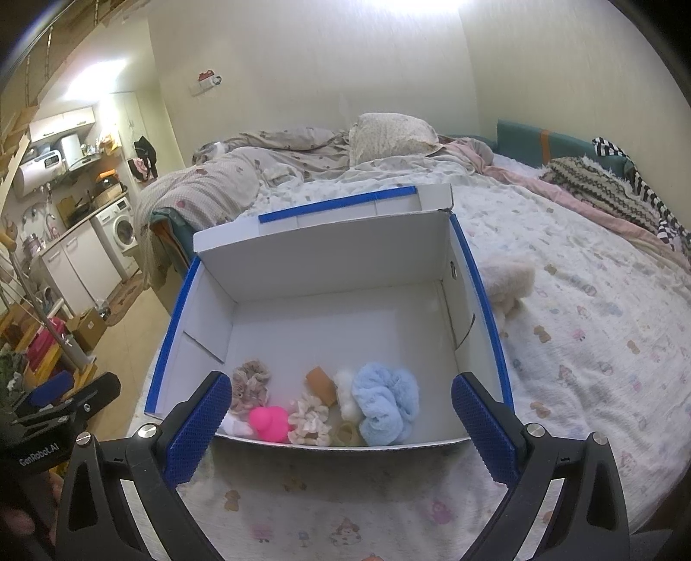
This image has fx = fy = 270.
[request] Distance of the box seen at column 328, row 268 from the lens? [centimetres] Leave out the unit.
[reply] 34.8
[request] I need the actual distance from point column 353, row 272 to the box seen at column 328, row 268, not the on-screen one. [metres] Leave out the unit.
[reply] 0.033
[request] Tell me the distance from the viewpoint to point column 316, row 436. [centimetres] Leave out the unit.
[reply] 25.5
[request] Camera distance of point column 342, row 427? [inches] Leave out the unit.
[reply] 10.1
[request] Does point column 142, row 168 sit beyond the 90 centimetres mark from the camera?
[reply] Yes
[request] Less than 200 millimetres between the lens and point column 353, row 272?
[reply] No
